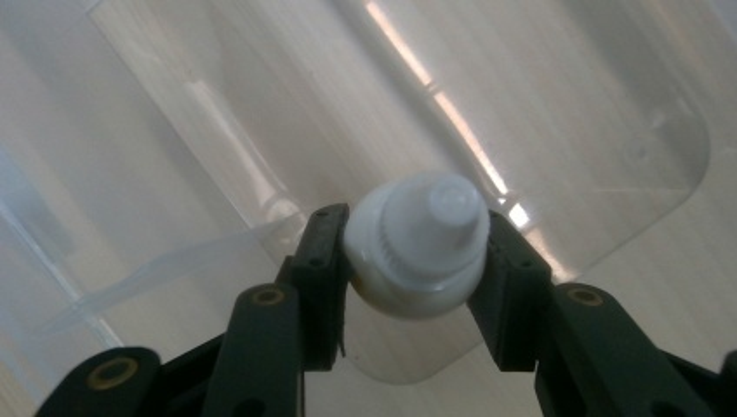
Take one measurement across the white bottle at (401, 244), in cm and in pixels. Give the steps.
Physical span ≈ 3.2 cm
Edges: (345, 244), (485, 244)
Span in the image = 485 - 345 = 140 px
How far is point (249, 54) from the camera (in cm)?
15.9
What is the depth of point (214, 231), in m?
0.167
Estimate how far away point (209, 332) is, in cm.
17.1
